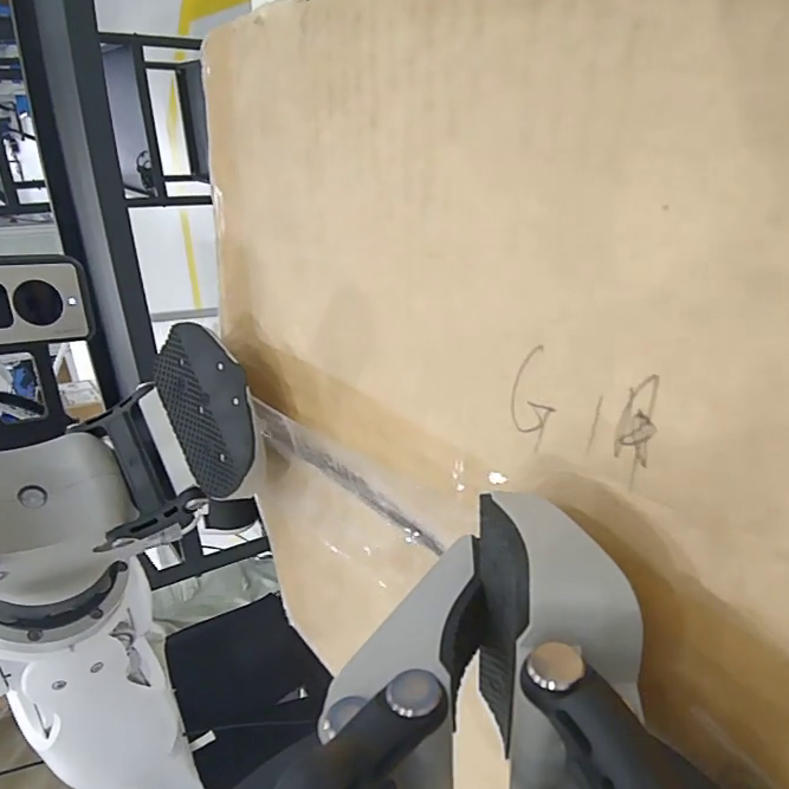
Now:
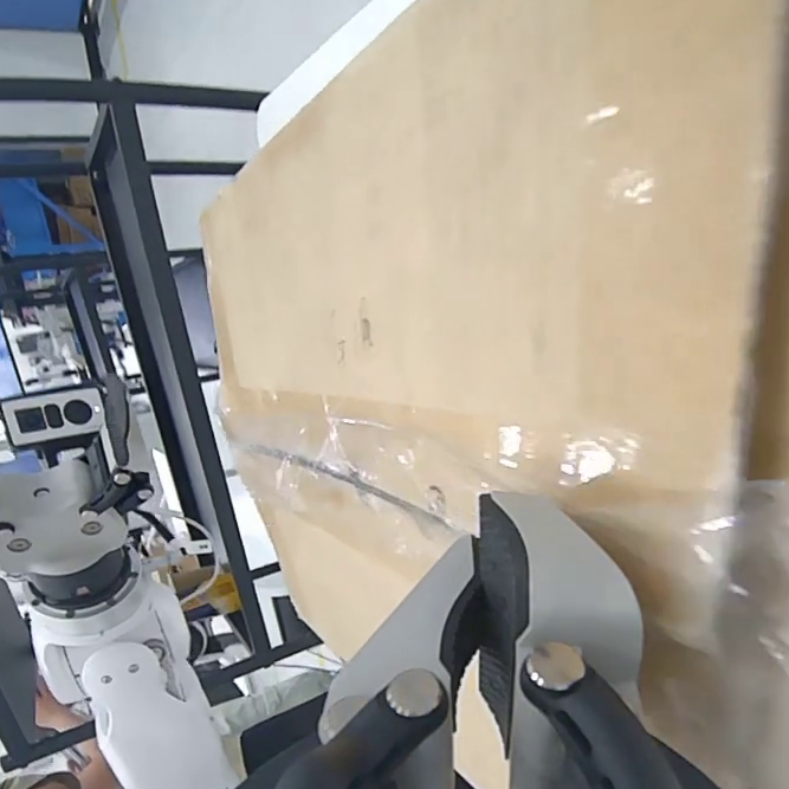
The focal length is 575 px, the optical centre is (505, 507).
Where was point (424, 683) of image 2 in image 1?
on the gripper
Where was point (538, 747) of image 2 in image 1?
on the gripper
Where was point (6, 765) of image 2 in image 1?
out of view
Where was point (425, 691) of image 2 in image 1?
on the gripper
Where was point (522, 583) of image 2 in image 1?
on the gripper
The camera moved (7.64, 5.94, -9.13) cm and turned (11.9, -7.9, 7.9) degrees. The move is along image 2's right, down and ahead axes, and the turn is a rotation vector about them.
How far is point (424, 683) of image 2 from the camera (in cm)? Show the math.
Same point in image 1: it moves with the camera, so can't triangulate
Depth by eye: about 8.4 cm
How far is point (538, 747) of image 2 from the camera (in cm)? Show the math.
Same point in image 1: it moves with the camera, so can't triangulate
Depth by eye: about 8.2 cm
